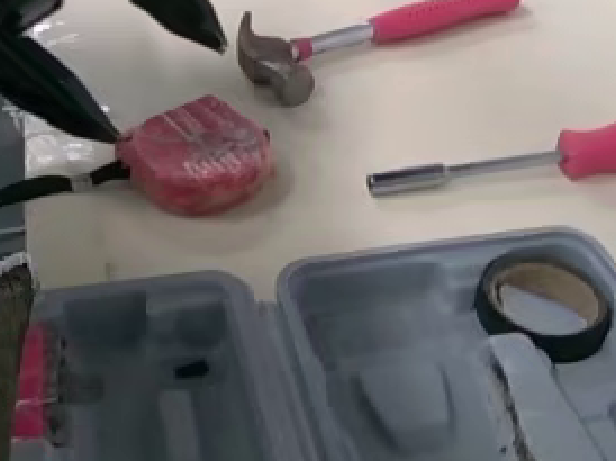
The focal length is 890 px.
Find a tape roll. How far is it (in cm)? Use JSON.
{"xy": [536, 273], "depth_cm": 30.7}
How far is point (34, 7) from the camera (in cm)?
37.7
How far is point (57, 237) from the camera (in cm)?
35.1
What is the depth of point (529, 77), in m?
0.44
